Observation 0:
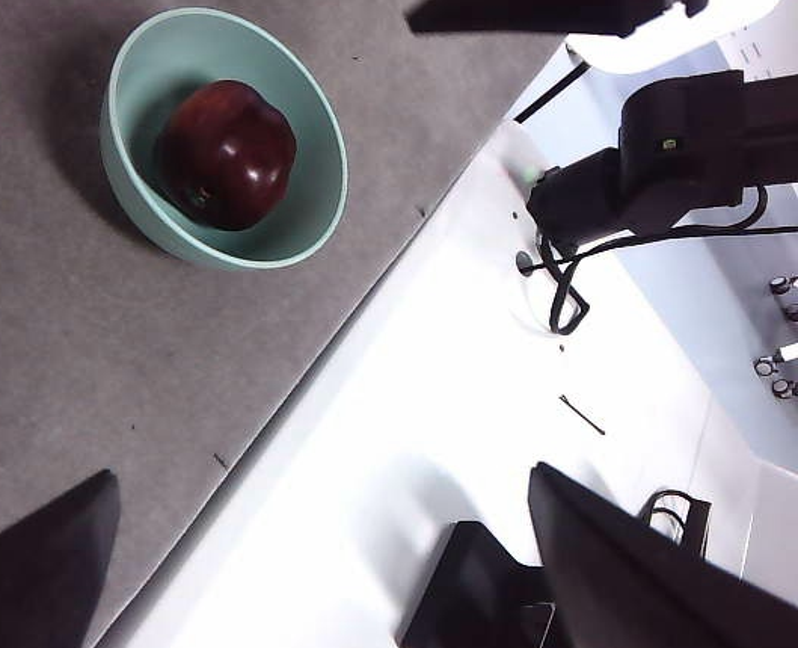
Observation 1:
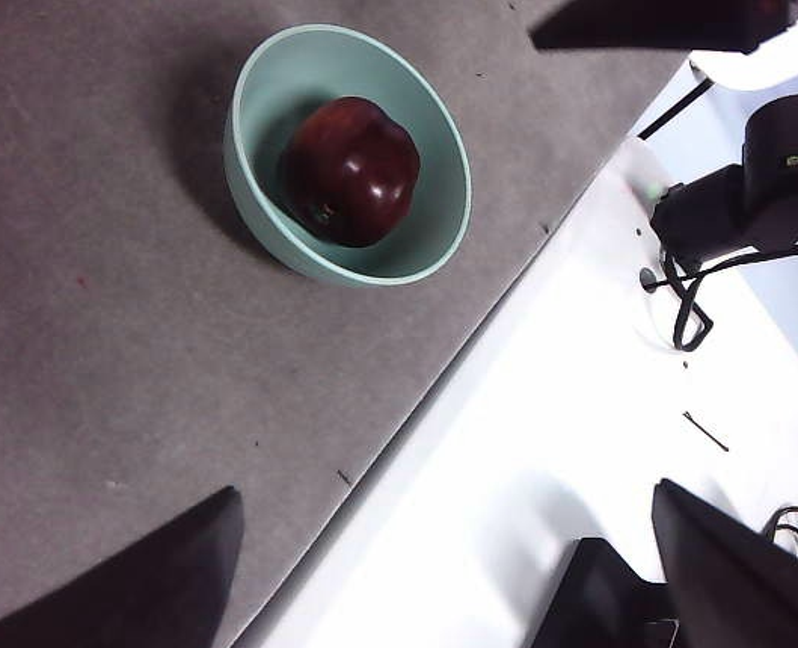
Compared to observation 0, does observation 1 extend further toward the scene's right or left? left
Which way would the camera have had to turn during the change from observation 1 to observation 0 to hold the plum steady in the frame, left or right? left
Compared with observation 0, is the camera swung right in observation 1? no
